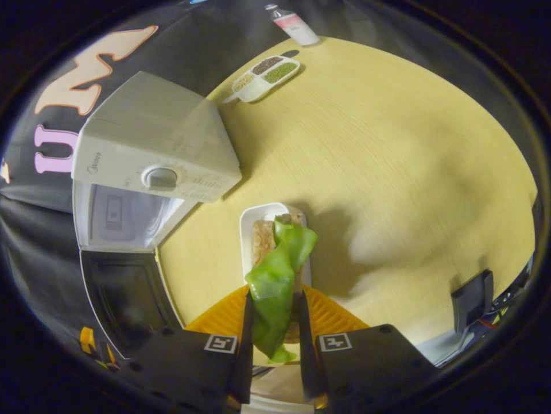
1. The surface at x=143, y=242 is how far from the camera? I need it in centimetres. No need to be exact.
The surface at x=143, y=242 sits about 41 centimetres away.
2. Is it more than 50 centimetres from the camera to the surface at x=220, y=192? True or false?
False
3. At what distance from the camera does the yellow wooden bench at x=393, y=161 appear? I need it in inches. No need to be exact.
That's 7 inches.
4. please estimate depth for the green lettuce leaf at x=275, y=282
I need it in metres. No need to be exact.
It's about 0.10 metres away.
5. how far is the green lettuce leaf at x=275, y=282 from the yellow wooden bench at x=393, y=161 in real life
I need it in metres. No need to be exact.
Looks like 0.19 metres.
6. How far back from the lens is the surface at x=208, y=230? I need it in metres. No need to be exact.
That's 0.32 metres.
